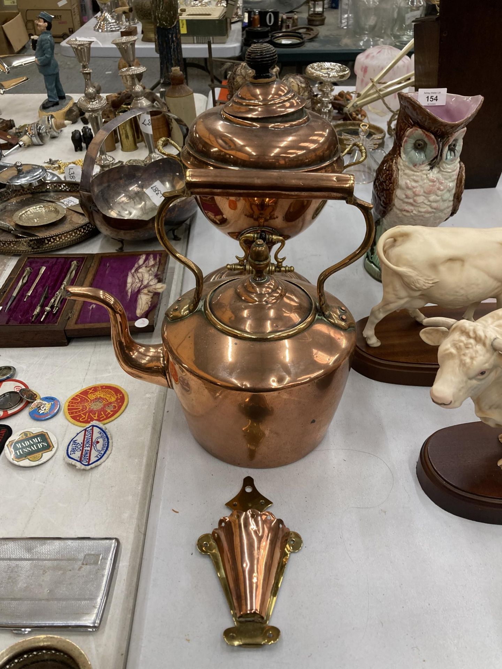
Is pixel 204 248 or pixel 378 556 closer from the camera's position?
pixel 378 556

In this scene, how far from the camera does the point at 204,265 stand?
126 centimetres

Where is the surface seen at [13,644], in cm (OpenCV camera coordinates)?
(-29, 38, 61)

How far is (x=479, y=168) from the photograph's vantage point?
150 centimetres

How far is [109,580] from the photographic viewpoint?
668mm

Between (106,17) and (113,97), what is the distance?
173cm

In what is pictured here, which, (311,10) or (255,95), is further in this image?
(311,10)

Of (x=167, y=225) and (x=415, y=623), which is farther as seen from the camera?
(x=167, y=225)

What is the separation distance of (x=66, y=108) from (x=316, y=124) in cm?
163

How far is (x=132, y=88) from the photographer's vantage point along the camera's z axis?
1633 millimetres

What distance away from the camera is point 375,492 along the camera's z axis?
0.79 meters

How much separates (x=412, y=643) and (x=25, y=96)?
2.65 m

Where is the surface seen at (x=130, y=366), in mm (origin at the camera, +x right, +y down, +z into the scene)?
(-181, 48, 757)

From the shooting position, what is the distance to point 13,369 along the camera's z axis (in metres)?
0.99

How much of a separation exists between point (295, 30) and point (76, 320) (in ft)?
9.86

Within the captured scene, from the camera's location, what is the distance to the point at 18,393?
0.93m

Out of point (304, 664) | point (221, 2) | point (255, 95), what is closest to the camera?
point (304, 664)

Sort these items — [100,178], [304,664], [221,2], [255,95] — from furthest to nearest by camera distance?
[221,2] → [100,178] → [255,95] → [304,664]

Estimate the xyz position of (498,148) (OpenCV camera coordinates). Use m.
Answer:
(0.72, -0.54, 1.46)

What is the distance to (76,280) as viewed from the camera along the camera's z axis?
1149 millimetres

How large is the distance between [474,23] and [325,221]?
1.93 feet

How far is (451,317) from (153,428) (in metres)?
0.63

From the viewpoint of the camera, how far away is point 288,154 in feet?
2.50
